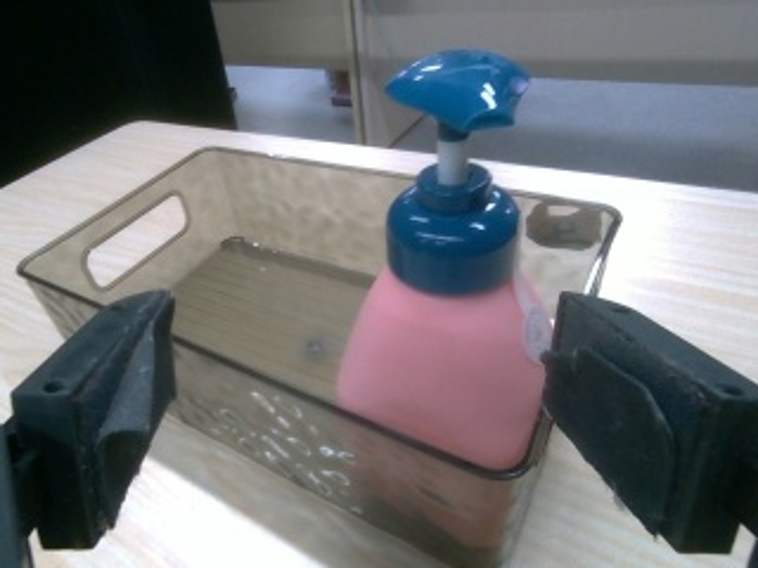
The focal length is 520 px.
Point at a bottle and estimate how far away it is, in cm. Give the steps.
Pixel: (439, 379)
Edges: (431, 443), (495, 55)
Size in the image = √((495 − 431)² + (443 − 55)²) = 393 px
Actual size ≈ 10.7 cm
Depth = focal length × actual size / size in the image = 520 × 10.7 / 393 = 14.2 cm
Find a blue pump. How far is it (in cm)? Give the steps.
Pixel: (453, 216)
Edges: (457, 50), (457, 294)
Size in the image = 294 − 50 = 244 px
Actual size ≈ 6.2 cm
Depth = focal length × actual size / size in the image = 520 × 6.2 / 244 = 13.2 cm
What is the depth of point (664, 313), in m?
0.278
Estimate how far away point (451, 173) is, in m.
0.136
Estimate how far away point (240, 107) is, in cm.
276.1
